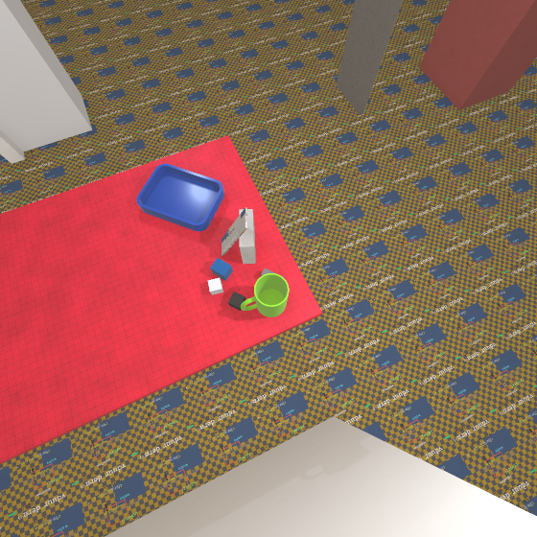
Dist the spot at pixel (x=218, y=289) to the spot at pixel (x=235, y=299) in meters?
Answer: 0.049
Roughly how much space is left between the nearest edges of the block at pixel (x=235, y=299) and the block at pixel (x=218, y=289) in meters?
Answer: 0.029
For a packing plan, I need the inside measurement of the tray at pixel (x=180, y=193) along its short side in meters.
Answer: 0.133
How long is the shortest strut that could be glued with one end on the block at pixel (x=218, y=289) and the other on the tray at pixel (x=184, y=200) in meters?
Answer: 0.151
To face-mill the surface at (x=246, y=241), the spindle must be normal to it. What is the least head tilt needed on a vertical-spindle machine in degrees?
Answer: 1
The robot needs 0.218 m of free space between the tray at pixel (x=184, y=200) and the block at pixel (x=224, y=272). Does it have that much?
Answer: No.
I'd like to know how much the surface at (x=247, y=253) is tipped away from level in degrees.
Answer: 90
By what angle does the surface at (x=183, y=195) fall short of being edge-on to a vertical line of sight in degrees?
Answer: 90
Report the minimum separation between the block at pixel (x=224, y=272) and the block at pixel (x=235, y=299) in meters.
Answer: 0.043
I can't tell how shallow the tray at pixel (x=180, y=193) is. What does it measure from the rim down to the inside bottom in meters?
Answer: 0.025
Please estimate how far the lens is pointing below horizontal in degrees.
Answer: 69
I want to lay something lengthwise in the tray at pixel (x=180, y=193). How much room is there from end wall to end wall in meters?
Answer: 0.186
